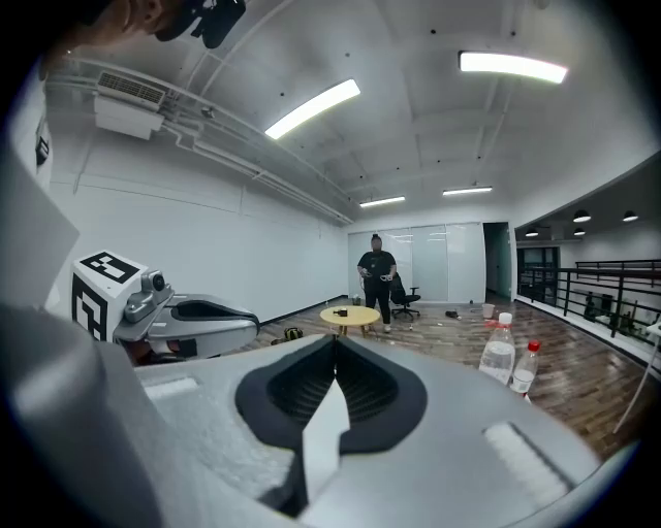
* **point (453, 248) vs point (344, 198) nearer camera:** point (453, 248)
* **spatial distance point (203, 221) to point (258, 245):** 3.6 ft
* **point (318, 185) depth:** 13.8 ft
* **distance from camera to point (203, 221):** 6.6 ft
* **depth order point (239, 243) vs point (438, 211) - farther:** point (438, 211)
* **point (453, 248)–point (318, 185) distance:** 14.5 ft
